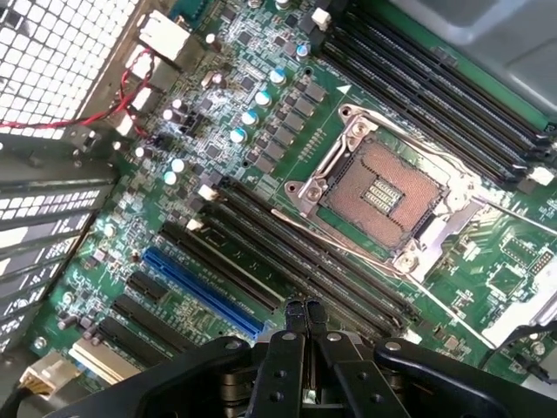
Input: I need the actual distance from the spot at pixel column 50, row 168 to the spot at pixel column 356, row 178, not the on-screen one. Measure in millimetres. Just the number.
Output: 167
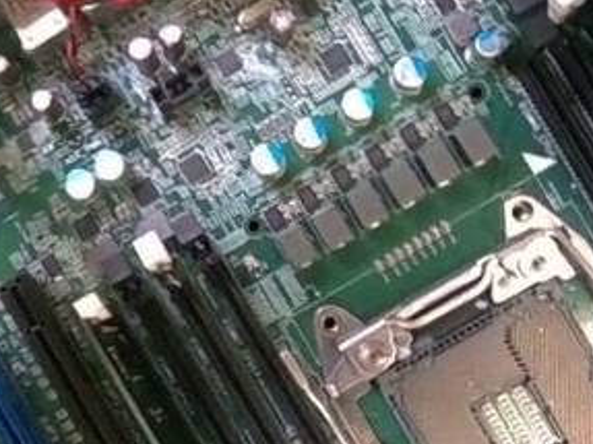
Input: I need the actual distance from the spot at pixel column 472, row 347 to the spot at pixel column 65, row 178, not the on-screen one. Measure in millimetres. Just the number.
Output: 117
